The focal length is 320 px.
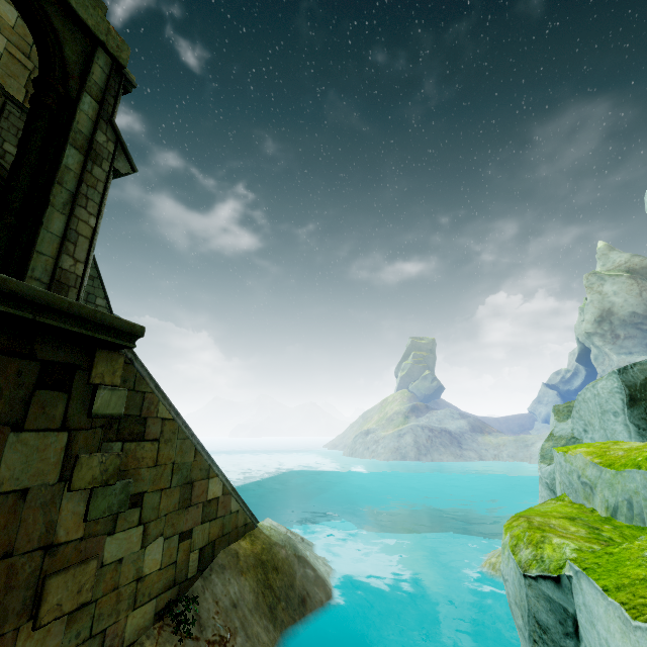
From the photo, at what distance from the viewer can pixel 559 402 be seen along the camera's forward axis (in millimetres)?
59188

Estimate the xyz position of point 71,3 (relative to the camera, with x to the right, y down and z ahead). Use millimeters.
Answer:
(-5281, -6699, 6773)

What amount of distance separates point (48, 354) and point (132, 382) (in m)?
1.26

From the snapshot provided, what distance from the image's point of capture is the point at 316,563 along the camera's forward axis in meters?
8.40

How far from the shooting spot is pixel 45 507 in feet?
12.0

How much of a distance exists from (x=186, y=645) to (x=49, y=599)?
240 cm

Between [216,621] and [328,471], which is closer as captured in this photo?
[216,621]

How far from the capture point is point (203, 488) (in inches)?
243

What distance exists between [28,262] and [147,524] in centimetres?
483

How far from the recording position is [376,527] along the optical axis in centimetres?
3123

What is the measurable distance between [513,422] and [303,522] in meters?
50.7

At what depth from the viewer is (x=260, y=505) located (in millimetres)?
43250

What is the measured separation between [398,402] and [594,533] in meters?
66.0

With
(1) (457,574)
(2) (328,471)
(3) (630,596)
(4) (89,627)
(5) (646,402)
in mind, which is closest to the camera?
(3) (630,596)

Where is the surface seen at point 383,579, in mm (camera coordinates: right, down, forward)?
(1695, 7223, 9117)

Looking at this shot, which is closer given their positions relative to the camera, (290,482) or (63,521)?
(63,521)

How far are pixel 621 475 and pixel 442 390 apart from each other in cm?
7090

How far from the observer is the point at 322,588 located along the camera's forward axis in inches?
286

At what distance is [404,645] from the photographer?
6.61 meters

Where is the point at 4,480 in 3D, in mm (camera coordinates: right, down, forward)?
(-3281, 1617, 3328)

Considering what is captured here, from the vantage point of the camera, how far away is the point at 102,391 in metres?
4.35

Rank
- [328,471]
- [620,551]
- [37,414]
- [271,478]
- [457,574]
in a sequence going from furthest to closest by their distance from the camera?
1. [271,478]
2. [328,471]
3. [457,574]
4. [37,414]
5. [620,551]

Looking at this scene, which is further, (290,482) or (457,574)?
(290,482)
